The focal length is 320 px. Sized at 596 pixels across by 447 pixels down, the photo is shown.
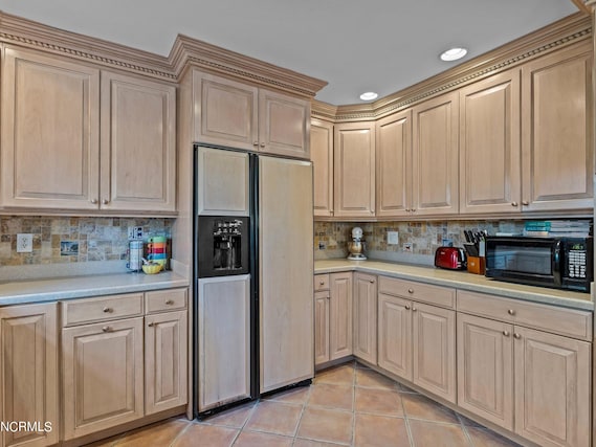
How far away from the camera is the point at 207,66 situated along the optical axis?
208 centimetres

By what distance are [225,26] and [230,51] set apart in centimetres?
25

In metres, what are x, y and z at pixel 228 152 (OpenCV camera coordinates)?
(-0.47, -0.49, 2.15)

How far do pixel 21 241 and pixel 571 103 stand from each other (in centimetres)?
350

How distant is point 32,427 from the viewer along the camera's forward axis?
1.64m

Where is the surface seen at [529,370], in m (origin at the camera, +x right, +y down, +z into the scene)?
(1.26, 0.80, 1.74)

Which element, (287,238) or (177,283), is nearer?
(177,283)

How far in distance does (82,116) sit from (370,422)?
2723 mm

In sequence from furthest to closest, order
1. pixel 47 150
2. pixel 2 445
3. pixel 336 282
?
pixel 336 282 → pixel 47 150 → pixel 2 445

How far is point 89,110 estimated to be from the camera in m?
2.02

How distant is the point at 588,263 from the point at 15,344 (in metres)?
2.99

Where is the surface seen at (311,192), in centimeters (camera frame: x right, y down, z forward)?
(11, -25, 252)

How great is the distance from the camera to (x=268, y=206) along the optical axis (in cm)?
230

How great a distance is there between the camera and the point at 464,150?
7.74ft

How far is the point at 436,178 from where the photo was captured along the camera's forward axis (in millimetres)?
2557

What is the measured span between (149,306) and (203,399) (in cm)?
71

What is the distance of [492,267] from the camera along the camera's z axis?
6.90 ft

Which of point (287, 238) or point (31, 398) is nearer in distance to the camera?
point (31, 398)

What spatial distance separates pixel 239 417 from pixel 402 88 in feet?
9.34

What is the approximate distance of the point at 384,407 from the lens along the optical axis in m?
2.25

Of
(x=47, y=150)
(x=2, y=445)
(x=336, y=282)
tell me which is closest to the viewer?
(x=2, y=445)

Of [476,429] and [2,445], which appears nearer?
[2,445]

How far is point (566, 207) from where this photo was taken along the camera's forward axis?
1856 mm
